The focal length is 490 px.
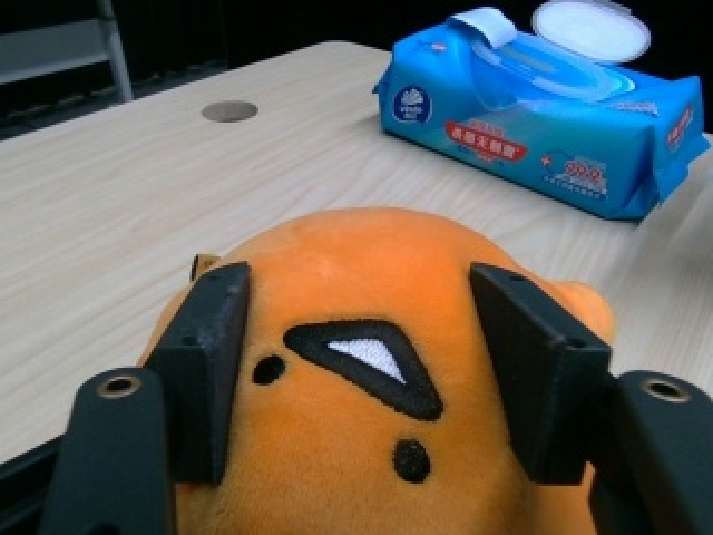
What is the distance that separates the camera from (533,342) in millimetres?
79

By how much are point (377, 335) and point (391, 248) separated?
0.024 metres

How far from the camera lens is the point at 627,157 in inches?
11.55

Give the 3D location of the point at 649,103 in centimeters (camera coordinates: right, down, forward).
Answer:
(17.4, -9.8, 30.3)

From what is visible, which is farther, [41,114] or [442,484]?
[41,114]

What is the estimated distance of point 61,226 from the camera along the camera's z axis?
27.7cm

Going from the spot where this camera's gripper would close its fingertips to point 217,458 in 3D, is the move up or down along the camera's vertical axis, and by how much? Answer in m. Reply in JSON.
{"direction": "down", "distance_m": 0.022}

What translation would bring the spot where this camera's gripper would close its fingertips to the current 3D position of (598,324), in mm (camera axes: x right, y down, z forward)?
(60, 7, 13)

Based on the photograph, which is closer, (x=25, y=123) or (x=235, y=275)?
(x=235, y=275)

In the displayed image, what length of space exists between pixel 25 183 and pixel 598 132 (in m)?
0.367

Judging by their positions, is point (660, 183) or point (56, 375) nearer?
point (56, 375)

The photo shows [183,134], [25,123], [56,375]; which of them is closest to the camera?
[56,375]

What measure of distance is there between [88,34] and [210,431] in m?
2.152

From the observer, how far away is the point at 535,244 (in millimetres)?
295

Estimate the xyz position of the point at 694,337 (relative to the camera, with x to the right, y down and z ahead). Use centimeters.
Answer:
(16.0, 3.4, 24.3)

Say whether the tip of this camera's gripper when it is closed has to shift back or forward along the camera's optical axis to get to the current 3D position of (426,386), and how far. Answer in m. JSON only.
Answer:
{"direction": "back", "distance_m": 0.028}

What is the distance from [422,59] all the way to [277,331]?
0.317 meters

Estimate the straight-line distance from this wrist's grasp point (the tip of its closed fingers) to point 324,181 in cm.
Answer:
23.1

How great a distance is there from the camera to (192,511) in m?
0.072

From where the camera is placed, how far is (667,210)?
334 mm

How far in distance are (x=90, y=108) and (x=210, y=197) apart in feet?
7.069

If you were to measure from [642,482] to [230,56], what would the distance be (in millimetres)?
1633

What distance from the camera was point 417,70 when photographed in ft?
1.163

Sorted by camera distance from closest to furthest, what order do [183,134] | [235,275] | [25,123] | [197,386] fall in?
1. [197,386]
2. [235,275]
3. [183,134]
4. [25,123]

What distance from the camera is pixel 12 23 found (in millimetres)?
1626

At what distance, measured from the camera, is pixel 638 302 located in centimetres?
26.0

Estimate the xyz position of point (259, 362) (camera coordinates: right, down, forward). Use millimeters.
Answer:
(-18, 17, 87)
